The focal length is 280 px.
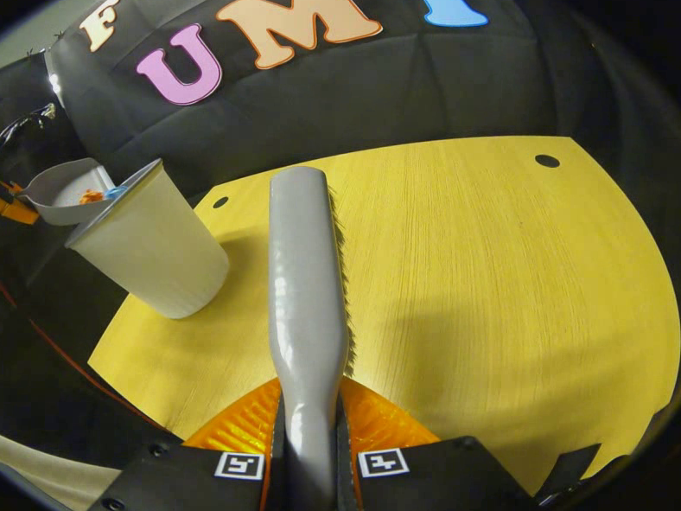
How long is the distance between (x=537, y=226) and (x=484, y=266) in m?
0.125

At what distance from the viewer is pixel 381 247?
1.301ft

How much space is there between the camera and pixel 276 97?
1.932 feet

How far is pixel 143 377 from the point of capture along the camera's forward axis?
341 millimetres

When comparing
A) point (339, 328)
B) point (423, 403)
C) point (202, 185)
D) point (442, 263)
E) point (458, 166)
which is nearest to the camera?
point (339, 328)

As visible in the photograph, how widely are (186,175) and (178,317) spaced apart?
0.602 meters

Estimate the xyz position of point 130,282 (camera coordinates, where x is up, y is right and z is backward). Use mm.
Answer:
(-37, -307, -334)

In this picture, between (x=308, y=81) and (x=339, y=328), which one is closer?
(x=339, y=328)

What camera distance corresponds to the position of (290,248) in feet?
0.404

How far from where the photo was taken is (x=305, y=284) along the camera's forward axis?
115 mm

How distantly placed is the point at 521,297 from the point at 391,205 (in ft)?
0.876

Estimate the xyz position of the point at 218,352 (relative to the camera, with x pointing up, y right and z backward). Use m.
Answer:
(-0.149, -0.166, -0.344)

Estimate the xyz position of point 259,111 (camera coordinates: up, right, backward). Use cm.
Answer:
(42.3, -18.6, -61.9)

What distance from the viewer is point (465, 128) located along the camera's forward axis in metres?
0.586

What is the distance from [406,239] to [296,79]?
50.1cm

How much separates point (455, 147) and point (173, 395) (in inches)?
29.27

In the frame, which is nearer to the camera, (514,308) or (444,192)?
(514,308)

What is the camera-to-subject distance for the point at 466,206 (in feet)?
1.332

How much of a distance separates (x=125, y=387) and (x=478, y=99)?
3.213 feet

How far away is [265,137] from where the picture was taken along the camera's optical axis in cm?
68.4

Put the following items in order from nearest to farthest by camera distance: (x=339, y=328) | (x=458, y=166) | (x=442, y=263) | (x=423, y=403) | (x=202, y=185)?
(x=339, y=328), (x=423, y=403), (x=442, y=263), (x=458, y=166), (x=202, y=185)

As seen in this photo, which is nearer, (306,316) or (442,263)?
(306,316)

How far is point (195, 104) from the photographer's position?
1.929ft
